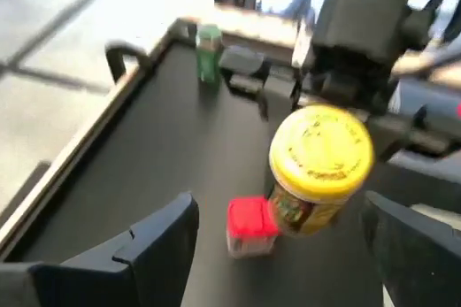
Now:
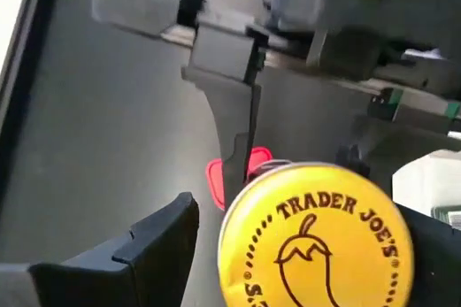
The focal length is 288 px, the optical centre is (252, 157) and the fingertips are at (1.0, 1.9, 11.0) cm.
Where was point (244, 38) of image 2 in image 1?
[290, 82]
